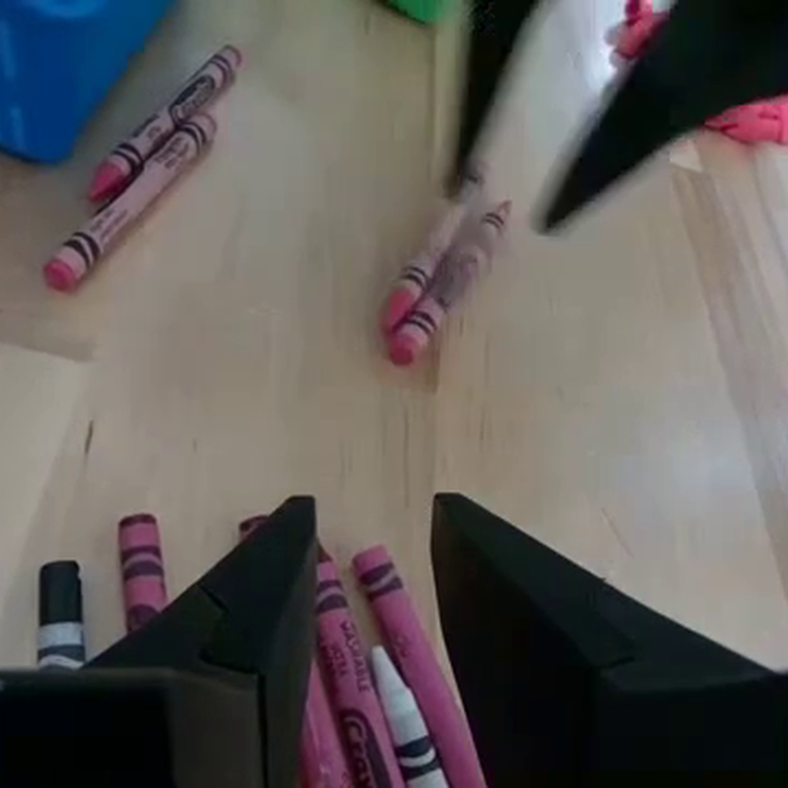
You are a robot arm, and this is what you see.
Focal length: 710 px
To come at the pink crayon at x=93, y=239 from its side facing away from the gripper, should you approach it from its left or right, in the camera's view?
left
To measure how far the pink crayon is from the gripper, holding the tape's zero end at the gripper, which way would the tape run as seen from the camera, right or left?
left
